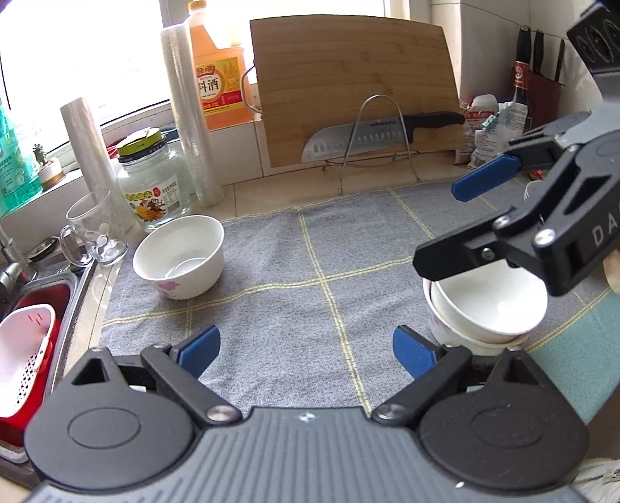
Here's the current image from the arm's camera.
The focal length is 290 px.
Judging from the image, how far is the surface at <336, 386> from the surface at <309, 281>? (Unit: centimeters)
Approximately 12.1 cm.

I'm trying to figure out if the surface at <103, 116> or the surface at <202, 279> is closer to the camera. Which?
The surface at <202, 279>.

Which is farther out, the surface at <336, 386> or the surface at <309, 281>?
The surface at <309, 281>.

i need the depth for the surface at <177, 108>
(Unit: centimeters)
Approximately 34.1 cm.

distance camera the surface at <283, 398>
(Unit: centimeters)
Approximately 21.0 cm.

